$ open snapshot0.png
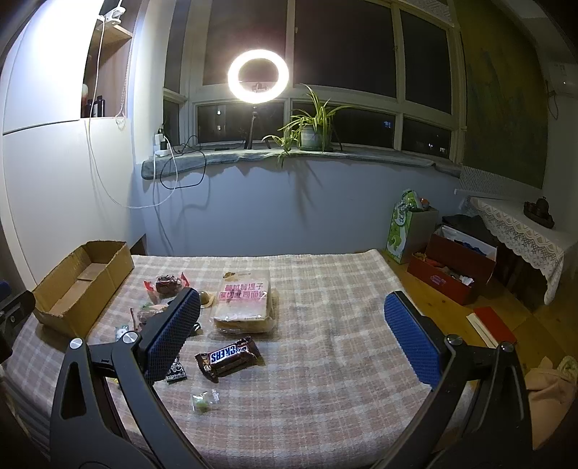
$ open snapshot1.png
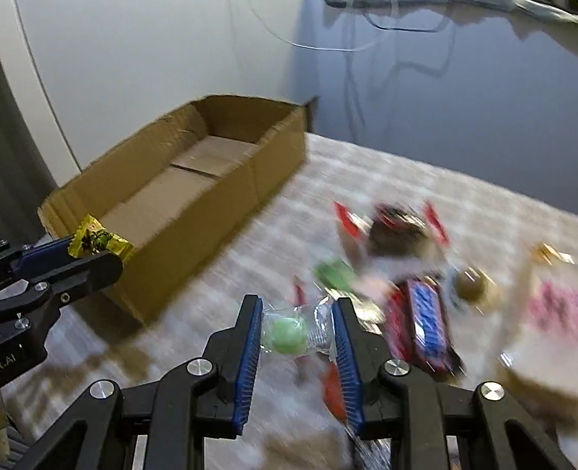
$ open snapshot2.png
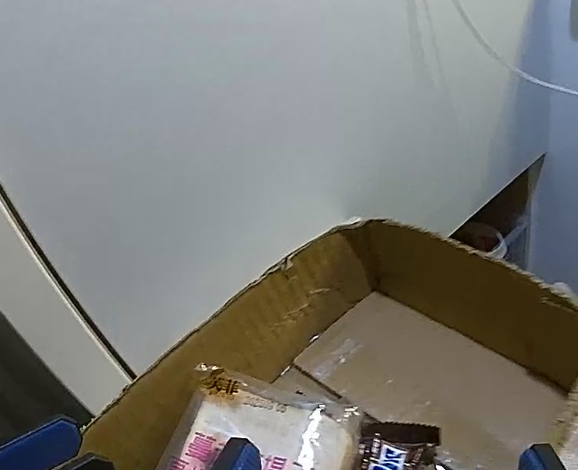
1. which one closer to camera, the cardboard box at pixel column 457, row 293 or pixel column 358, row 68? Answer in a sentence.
That's the cardboard box at pixel column 457, row 293.
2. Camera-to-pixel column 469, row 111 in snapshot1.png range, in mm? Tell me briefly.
Close to 604 mm.
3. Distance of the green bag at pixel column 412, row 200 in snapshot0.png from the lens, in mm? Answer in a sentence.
The depth is 829 mm.
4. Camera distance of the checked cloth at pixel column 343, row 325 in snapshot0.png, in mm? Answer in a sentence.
The camera is 312 mm from the checked cloth at pixel column 343, row 325 in snapshot0.png.
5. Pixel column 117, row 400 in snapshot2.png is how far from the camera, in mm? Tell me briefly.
229 mm from the camera.
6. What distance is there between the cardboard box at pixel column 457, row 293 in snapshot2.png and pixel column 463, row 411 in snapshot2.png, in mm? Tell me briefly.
~67 mm
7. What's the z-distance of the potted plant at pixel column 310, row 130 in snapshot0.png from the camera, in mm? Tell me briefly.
About 783 mm from the camera.
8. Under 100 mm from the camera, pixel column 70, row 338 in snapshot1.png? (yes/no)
no
